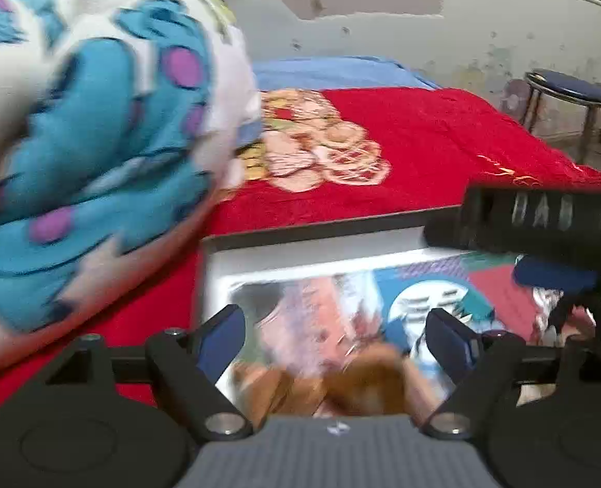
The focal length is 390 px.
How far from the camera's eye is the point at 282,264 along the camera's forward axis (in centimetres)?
29.4

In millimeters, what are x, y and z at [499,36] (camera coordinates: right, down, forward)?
(725, -768, 1143)

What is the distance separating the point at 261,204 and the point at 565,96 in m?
1.045

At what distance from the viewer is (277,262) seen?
293 mm

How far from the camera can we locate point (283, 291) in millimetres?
283

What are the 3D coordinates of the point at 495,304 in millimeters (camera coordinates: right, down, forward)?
(144, 47, 260)

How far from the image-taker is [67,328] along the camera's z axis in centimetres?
25.0

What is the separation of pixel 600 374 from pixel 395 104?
22.49 inches

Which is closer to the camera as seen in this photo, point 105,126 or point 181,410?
point 181,410

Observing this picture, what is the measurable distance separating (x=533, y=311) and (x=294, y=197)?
246 mm

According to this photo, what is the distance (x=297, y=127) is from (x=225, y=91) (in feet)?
0.750

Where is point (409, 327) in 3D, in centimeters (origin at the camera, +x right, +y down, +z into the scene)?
(7.4, 5.8, 25.3)

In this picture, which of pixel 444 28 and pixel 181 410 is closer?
pixel 181 410

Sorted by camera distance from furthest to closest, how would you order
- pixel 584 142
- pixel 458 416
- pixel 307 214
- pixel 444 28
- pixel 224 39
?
pixel 444 28 → pixel 584 142 → pixel 307 214 → pixel 224 39 → pixel 458 416

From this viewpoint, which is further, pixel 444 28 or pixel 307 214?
pixel 444 28

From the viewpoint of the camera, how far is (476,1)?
1.037 meters

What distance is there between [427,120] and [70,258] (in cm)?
49.5

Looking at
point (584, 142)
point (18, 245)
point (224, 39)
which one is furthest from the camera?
point (584, 142)

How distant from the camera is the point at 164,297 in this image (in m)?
0.290

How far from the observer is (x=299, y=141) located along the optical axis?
47.5cm

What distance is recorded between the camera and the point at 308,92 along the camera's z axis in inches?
23.68

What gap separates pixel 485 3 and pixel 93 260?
1.412 metres

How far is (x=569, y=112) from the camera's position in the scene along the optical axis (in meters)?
1.484
